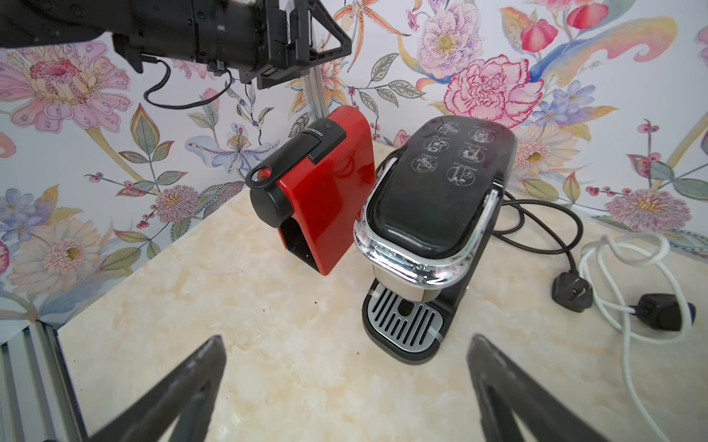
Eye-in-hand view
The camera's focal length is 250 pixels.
> To centre the plug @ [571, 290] in the next shot, should the wrist yaw left or right?
A. left B. right
B
> If the plug were knocked straight sideways toward the farther of the photo's left and right edges, which edge would it head for, left or right?
A. right B. left
B
